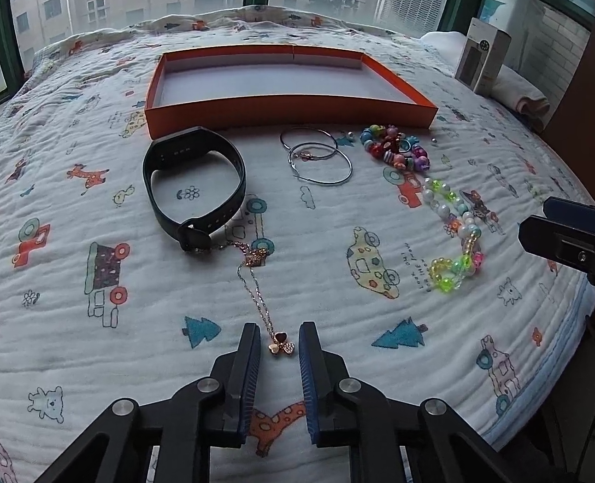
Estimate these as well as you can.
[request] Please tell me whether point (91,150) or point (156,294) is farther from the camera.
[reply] point (91,150)
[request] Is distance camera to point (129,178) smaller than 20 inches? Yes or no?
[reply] Yes.
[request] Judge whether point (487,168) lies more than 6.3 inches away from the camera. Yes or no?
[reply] Yes.
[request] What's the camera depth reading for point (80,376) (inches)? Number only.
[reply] 3.8
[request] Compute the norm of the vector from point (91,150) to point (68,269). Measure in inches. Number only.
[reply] 5.2
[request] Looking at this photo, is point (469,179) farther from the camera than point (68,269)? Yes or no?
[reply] Yes.
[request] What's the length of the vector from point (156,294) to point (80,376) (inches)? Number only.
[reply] 2.5
